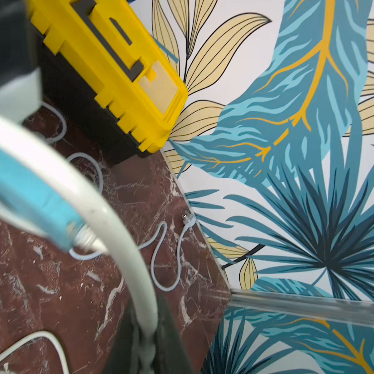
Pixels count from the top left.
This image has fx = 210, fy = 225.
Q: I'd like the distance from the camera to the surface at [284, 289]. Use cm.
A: 67.6
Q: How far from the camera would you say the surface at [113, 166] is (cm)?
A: 47.4
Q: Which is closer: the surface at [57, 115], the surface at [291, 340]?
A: surface at [57, 115]
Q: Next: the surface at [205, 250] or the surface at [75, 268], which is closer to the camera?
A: surface at [75, 268]
